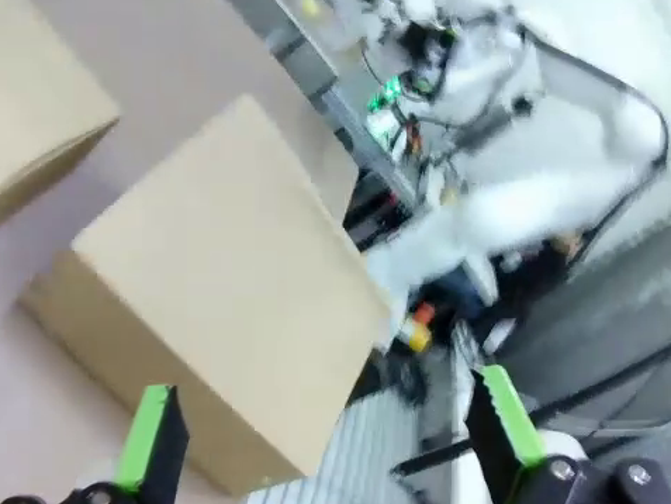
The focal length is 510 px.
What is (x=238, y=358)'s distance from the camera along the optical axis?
351mm

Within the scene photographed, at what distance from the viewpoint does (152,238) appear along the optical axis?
0.325 m

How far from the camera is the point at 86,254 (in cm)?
28.3

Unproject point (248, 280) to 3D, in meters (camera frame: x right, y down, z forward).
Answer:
(-0.066, 0.022, 0.382)

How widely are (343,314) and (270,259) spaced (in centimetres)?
9.5

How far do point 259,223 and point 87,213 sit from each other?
0.159 m

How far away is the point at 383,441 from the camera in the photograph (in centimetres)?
95.7

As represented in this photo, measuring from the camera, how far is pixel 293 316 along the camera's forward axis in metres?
0.410

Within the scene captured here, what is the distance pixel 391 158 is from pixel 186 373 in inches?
68.49

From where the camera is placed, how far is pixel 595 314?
3.373 metres

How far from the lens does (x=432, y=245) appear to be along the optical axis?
97.9 centimetres

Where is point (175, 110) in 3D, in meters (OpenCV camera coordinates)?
(-0.204, -0.183, 0.616)

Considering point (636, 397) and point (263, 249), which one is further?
point (636, 397)

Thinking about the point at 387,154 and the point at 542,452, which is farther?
the point at 387,154

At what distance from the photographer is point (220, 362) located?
0.336 m

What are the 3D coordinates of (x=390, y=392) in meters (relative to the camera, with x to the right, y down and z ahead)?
(0.122, 0.304, 1.081)

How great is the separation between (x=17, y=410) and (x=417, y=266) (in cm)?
80.7

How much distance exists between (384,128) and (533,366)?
226.8 centimetres

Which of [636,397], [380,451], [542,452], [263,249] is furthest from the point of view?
[636,397]

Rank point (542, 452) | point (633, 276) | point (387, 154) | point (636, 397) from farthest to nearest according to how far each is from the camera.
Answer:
point (633, 276), point (636, 397), point (387, 154), point (542, 452)

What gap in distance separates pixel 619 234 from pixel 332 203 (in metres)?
3.051

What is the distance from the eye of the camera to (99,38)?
1.798 feet

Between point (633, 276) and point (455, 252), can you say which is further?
point (633, 276)
